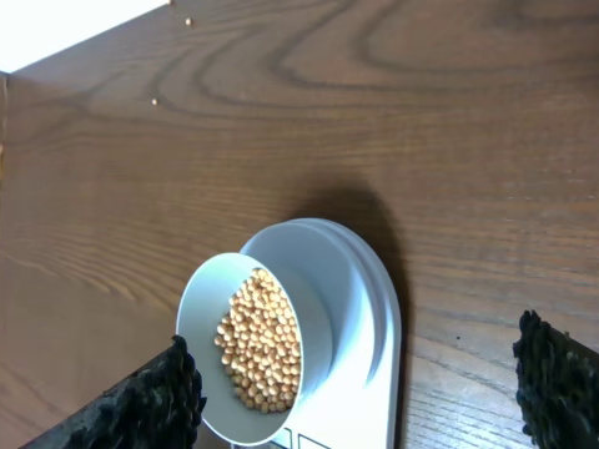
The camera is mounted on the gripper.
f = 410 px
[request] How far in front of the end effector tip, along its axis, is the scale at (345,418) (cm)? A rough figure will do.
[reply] The scale at (345,418) is 13 centimeters ahead.
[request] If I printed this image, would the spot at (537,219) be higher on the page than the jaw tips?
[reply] Yes.
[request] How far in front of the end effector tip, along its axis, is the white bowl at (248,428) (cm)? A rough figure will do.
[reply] The white bowl at (248,428) is 11 centimeters ahead.
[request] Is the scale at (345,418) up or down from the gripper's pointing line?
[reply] Move down.
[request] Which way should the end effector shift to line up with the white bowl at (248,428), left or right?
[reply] Hmm, left.
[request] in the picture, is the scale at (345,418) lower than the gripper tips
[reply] Yes.
